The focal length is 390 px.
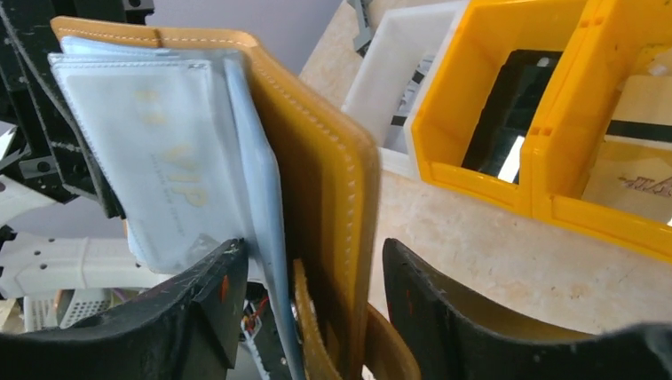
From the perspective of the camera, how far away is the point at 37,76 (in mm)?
165

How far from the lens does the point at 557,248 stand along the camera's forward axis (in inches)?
12.86

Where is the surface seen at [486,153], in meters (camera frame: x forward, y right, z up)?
(0.393, 0.152, 0.037)

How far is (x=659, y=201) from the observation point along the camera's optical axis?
277 millimetres

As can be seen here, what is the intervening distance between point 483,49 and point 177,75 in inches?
14.29

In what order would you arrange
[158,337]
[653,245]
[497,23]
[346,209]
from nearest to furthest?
[158,337], [346,209], [653,245], [497,23]

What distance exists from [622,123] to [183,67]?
1.094 ft

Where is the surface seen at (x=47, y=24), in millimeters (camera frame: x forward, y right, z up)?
(170, -132, 76)

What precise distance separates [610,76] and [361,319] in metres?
0.314

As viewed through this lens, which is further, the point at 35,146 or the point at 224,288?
the point at 35,146

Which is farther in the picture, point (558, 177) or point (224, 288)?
point (558, 177)

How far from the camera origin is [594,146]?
0.316m

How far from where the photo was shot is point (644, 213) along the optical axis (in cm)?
28.2

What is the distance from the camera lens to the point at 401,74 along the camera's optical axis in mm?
492

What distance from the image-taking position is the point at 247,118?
0.106 meters

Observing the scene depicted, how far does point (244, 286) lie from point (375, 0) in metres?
0.614

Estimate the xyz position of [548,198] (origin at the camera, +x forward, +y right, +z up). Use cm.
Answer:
(29.6, 16.1, -0.6)

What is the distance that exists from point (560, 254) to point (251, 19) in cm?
63.0

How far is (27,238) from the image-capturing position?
0.421 m

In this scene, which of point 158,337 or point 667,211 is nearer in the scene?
point 158,337

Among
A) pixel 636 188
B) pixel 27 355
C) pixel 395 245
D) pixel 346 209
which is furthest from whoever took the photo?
pixel 636 188

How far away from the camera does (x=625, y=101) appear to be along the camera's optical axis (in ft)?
1.006

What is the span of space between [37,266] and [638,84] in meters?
0.601
